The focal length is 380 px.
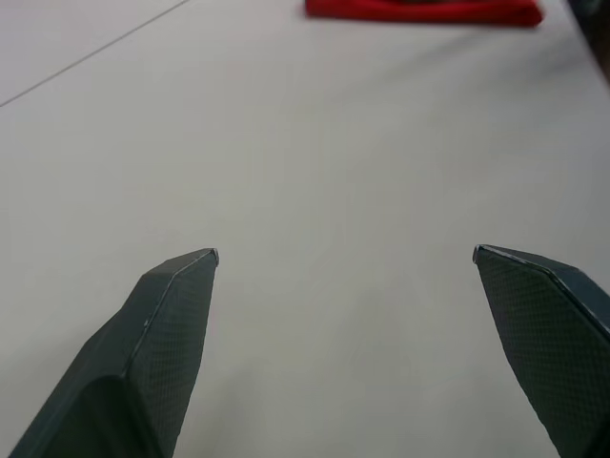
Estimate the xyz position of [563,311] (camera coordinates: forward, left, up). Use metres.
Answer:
(0.066, -0.046, -0.015)

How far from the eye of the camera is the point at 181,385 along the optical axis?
0.071m

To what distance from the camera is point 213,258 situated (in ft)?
0.321

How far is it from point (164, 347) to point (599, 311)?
0.074 m

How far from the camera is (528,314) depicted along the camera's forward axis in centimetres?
7.6

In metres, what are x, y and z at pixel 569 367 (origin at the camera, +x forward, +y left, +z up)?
(0.064, -0.047, -0.025)

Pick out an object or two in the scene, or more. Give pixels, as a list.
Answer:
- t-shirt [418,10]

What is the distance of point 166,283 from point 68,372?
0.80 inches

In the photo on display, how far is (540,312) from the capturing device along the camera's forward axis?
0.072 metres

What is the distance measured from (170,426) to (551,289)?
0.074m

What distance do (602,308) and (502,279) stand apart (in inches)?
0.98

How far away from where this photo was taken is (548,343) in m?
0.069

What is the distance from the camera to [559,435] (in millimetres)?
67

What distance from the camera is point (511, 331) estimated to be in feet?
0.269

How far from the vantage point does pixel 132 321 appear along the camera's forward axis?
61 millimetres
